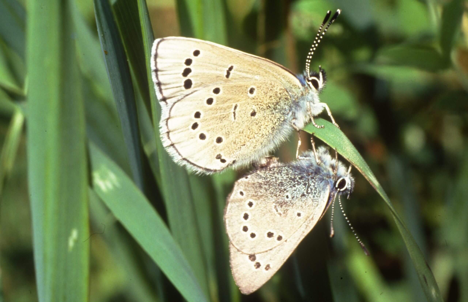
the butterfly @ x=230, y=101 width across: 1.6 cm
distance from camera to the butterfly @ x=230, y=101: 5.1 cm
